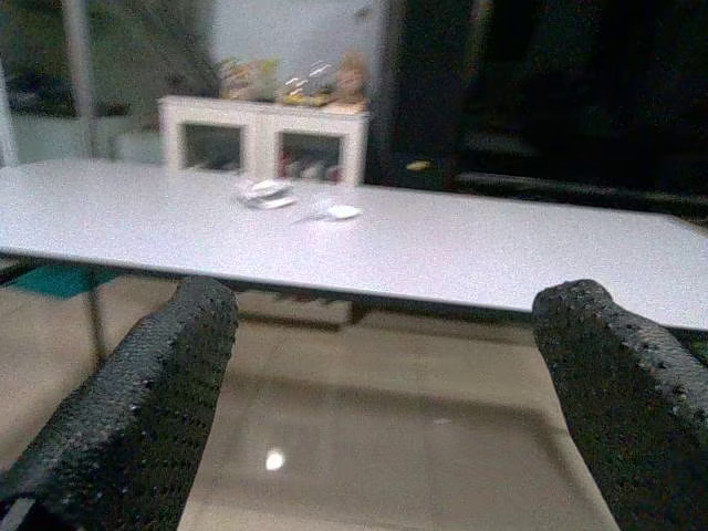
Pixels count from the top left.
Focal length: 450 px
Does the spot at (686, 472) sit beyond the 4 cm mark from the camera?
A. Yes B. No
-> A
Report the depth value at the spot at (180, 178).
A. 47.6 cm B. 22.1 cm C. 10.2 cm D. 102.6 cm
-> D
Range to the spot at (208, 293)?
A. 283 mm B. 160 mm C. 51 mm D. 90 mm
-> D
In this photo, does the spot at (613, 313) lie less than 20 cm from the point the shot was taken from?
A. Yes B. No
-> A
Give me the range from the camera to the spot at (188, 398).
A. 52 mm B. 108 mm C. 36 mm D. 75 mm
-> D
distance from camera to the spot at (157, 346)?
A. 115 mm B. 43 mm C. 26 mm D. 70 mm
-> D
